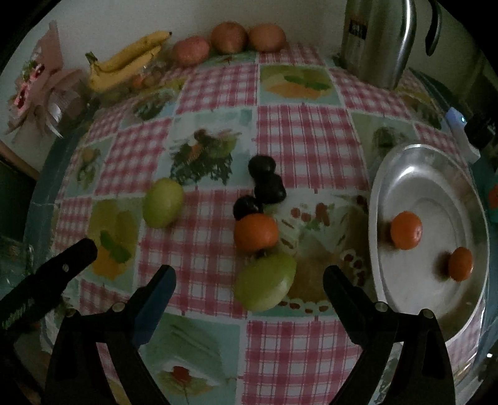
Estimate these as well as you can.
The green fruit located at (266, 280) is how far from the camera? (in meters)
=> ~0.131m
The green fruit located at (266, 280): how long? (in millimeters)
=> ~53mm
